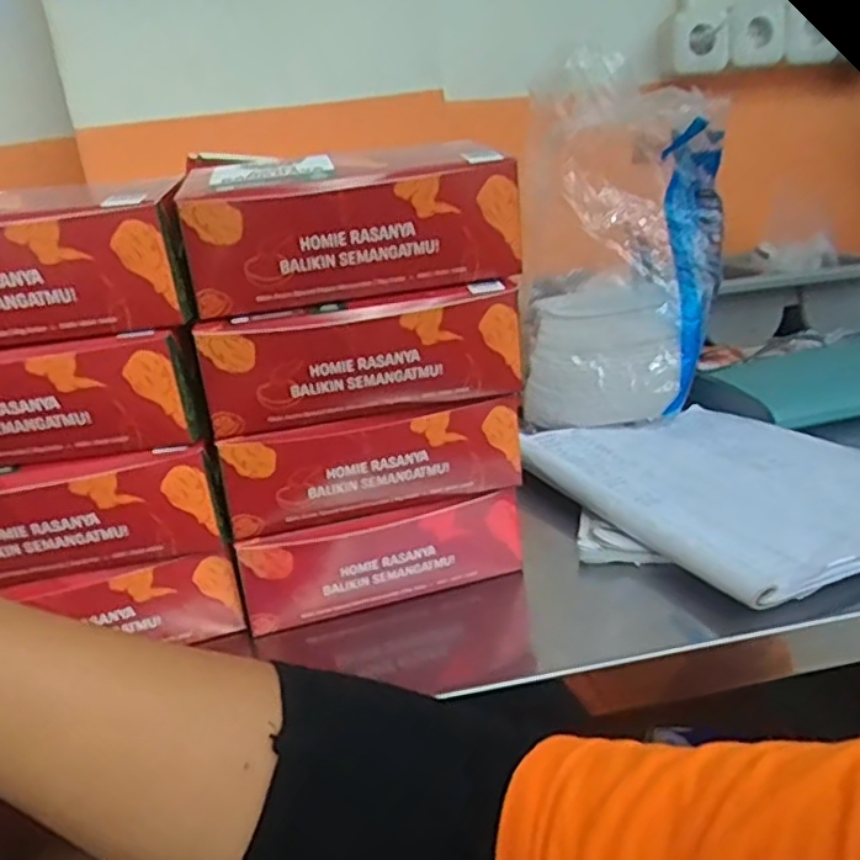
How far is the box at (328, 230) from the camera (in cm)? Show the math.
Edges: (185, 246), (519, 199)
Physical span ~ 18.5 cm
Apparent span = sqrt((519 - 185)**2 + (246 - 199)**2) = 337 px
Focal length ~ 770 px
Distance from the camera = focal length * physical span / apparent span = 770 * 18.5 / 337 = 42.3 cm
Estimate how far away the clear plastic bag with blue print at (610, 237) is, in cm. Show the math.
Edges: (617, 55), (610, 425)
Physical span ~ 34.1 cm
Apparent span = sqrt((617 - 610)**2 + (425 - 55)**2) = 370 px
Distance from the camera = focal length * physical span / apparent span = 770 * 34.1 / 370 = 71.0 cm
